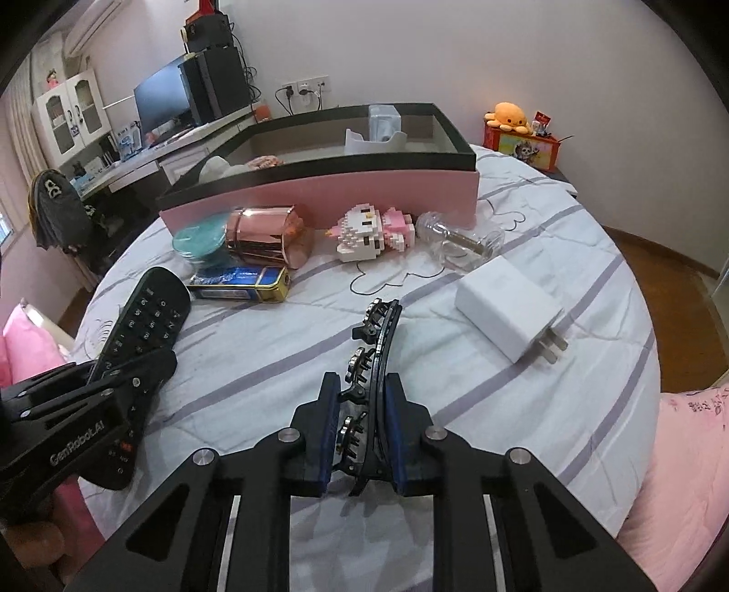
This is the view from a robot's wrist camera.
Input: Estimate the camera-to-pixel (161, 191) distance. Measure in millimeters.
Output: 1684
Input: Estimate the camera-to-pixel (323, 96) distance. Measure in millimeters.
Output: 1085
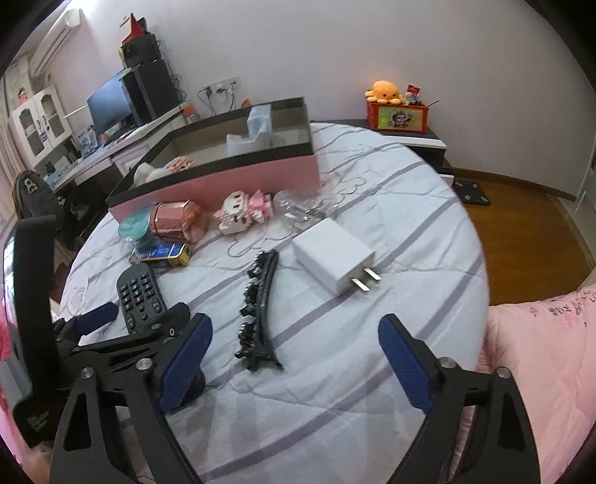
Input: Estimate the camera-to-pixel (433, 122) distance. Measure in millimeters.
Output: 1105
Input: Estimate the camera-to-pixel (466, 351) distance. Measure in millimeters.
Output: 109
